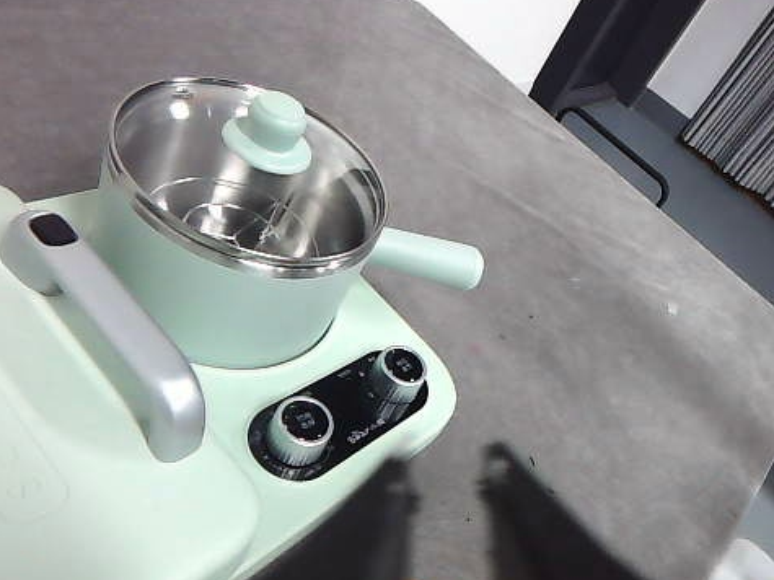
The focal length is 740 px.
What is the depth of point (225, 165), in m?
0.407
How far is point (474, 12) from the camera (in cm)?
133.6
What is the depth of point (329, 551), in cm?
8.7
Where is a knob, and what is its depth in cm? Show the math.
Position in the image: (300, 424)
Opposite edges: (284, 461), (314, 400)
Size in pixels = √((314 − 284)² + (461 − 400)²) = 68 px
Real size ≈ 3.7 cm
Depth = focal length × real size ÷ size in pixels = 740 × 3.7 ÷ 68 = 40.3 cm
